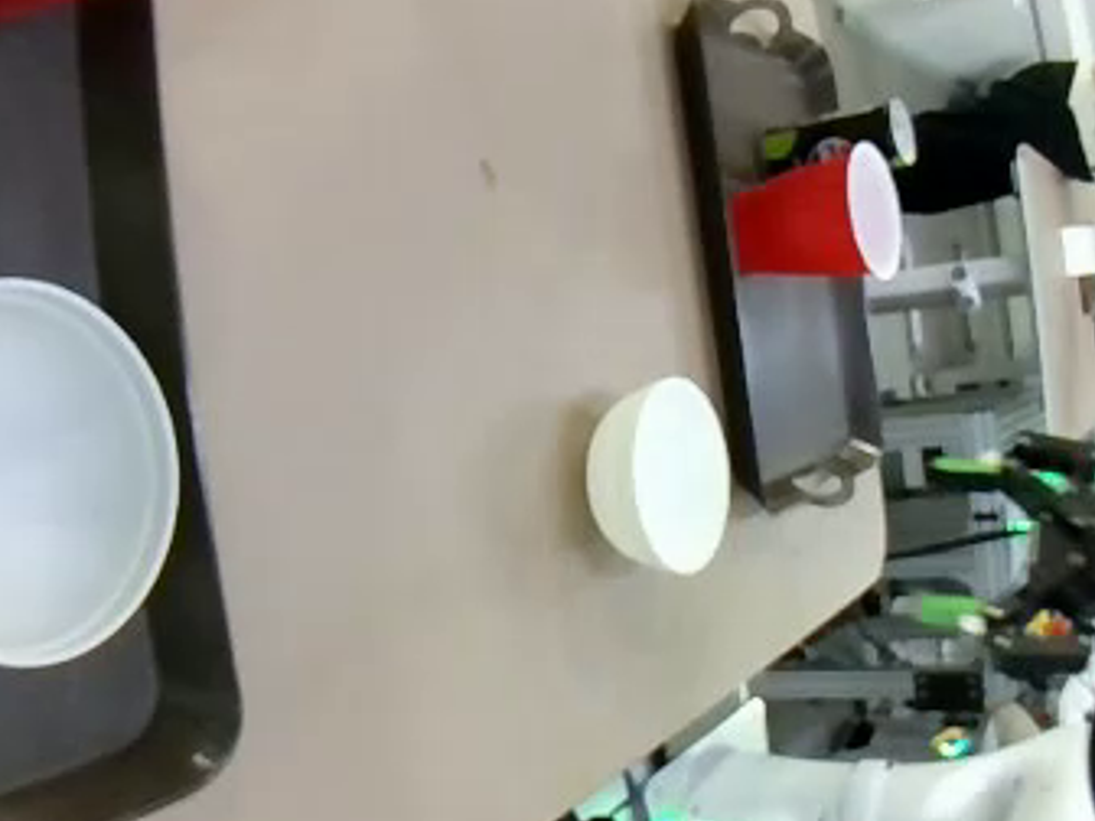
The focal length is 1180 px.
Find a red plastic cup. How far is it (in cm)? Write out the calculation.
Pixel: (822, 216)
Edges: (816, 164), (816, 275)
Apparent size = 275 - 164 = 111 px
Actual size: about 7.9 cm
Depth = focal length * actual size / apparent size = 1180 * 7.9 / 111 = 84.0 cm
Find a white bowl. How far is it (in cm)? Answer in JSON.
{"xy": [11, 477], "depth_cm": 36.1}
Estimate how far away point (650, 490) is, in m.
0.703
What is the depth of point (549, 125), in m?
0.686
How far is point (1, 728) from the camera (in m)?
0.365
